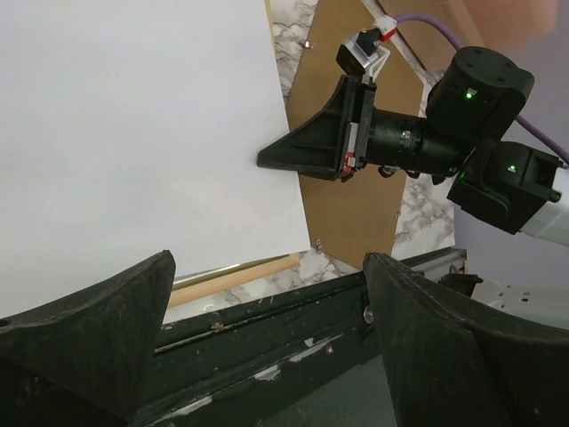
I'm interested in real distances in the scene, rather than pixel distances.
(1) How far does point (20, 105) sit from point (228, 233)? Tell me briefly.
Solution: About 209 millimetres apart.
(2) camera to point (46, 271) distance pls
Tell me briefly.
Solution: Looks like 278 millimetres.
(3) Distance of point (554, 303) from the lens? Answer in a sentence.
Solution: The camera is 416 millimetres from point (554, 303).
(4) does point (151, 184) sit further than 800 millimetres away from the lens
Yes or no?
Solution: No.
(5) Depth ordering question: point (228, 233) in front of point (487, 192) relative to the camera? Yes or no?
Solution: No.
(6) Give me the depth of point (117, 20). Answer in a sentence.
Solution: It's about 314 millimetres away.
